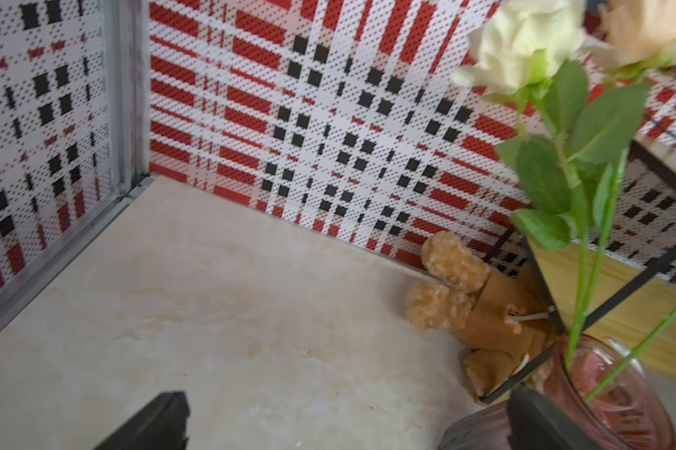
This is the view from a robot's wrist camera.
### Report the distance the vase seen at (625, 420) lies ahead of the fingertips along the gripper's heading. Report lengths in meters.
0.128 m

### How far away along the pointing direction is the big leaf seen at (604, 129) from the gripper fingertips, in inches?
5.7 in

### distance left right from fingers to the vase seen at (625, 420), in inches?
Right 9.6 in

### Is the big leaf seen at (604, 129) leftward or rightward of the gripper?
Right

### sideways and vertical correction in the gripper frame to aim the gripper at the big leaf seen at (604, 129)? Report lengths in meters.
Right 0.156 m, up 0.037 m

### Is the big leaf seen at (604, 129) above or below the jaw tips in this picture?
Above

